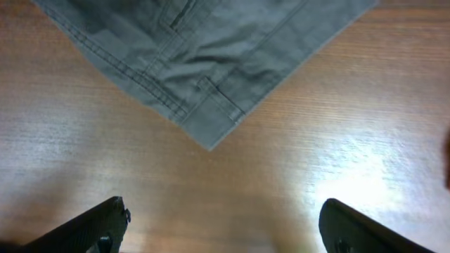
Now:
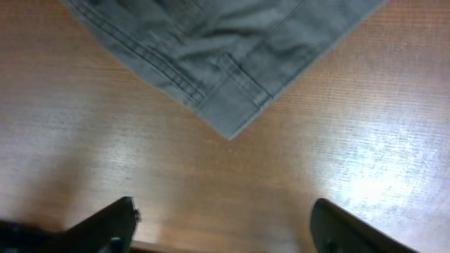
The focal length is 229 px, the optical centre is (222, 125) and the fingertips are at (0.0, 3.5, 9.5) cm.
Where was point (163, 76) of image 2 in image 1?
[151, 95]
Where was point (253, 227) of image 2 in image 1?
[234, 232]
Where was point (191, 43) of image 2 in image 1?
[175, 67]
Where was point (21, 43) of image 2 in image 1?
[14, 63]
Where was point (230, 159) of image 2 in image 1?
[210, 168]
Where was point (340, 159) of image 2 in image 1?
[305, 166]
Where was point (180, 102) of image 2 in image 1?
[165, 117]
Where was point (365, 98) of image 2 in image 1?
[322, 113]
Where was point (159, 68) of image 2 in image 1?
[147, 88]
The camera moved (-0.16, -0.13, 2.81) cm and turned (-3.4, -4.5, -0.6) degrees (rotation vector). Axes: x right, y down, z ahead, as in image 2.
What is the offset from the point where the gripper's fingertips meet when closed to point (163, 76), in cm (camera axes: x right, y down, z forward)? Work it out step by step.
Same point in image 1: (151, 95)
Lens distortion: small
Corrected for the turn = (151, 95) rotated by (3.4, 4.5, 0.6) degrees = (170, 81)
Shift in x = 170 - 163 = 7 px, too small to triangulate
Depth by eye ≈ 20.3 cm
Right of the camera = (x - centre x) * depth / focal length = (163 - 222) * 20.3 / 229 = -5.2 cm
Down from the camera = (y - centre y) * depth / focal length = (76 - 125) * 20.3 / 229 = -4.3 cm
From the fingertips = (right, down, depth) - fingertips = (-5.2, -4.3, 20.3) - (0.0, 3.5, 9.5) = (-5.2, -7.8, 10.8) cm
Between the fingers? no
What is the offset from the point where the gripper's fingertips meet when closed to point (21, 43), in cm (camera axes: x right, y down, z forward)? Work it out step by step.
Same point in image 1: (14, 63)
Lens distortion: small
Corrected for the turn = (14, 63) rotated by (3.4, 4.5, 0.6) degrees = (42, 51)
Shift in x = 42 - 21 = 21 px
Pixels from centre = 42 - 222 = -180 px
Depth = (focal length * move right - pixels from centre * move ahead) / shift = (229 * (-0.16) - (-180) * 2.81) / 21 = (-36.64 - (-505.8)) / 21 = 469.16 / 21 = 22.3 cm
Right of the camera ≈ -19.9 cm
Down from the camera ≈ -8.2 cm
From the fingertips = (right, down, depth) - fingertips = (-19.9, -8.2, 22.3) - (0.0, 3.5, 9.5) = (-19.9, -11.7, 12.8) cm
Between the fingers? no
